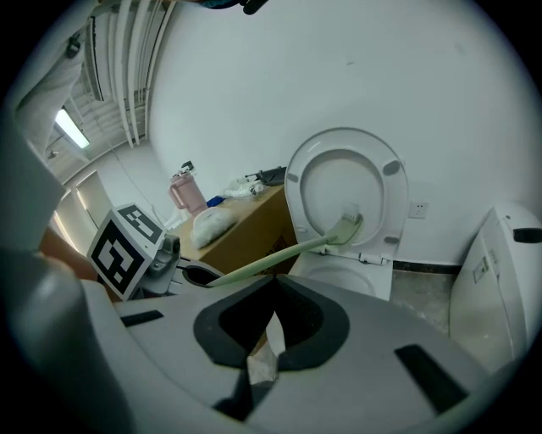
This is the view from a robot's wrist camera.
Given the spot at (289, 191) and the spot at (160, 164), return the one closer to the camera. Tell me briefly.
The spot at (289, 191), I think.
How far from the camera would you say the spot at (190, 176) is? No need to be exact. Tell me briefly.
The spot at (190, 176) sits about 447mm away.
Quick check: how far is the spot at (349, 208) from the spot at (190, 176)? No need to be exact. Tell me briefly.
548mm
Say how far the spot at (323, 202) is from the spot at (272, 135). No need to be exact. Tell me briefly.
Just about 458mm.
Give me the range from the camera to the spot at (272, 135). No need to be exact. Tell me briefly.
It's 600mm away.
